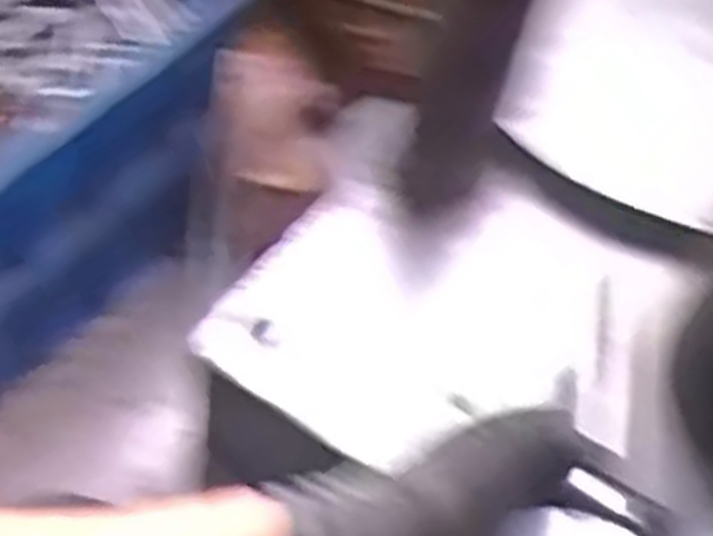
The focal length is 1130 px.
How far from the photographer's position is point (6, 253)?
2.978 ft

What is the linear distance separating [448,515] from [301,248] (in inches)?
9.50

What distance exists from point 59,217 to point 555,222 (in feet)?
1.52

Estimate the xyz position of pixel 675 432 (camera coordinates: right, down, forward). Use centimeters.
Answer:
(16.6, 8.7, 60.9)

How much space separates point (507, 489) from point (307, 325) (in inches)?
9.29

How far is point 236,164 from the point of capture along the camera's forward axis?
3.584 ft

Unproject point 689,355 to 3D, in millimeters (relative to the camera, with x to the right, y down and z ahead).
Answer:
(167, 45, 594)

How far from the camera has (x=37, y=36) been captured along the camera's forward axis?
0.99 meters

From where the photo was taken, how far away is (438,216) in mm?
672

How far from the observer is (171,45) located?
949mm

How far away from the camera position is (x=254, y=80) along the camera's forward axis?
3.581 feet

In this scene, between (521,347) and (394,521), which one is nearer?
(394,521)

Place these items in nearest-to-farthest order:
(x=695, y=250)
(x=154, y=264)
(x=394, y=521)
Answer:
(x=394, y=521) < (x=695, y=250) < (x=154, y=264)

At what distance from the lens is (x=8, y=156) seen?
2.861 ft

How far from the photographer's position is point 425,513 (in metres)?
0.40

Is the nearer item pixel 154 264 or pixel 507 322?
pixel 507 322

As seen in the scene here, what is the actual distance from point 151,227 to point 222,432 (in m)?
0.48

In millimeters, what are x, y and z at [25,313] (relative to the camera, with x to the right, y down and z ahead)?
(-296, 40, 985)

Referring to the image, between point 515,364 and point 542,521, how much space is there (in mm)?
288

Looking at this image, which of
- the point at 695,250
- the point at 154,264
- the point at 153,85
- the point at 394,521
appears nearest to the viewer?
the point at 394,521

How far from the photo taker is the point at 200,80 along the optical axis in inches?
39.00

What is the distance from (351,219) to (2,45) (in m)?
0.51

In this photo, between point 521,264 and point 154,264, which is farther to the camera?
point 154,264
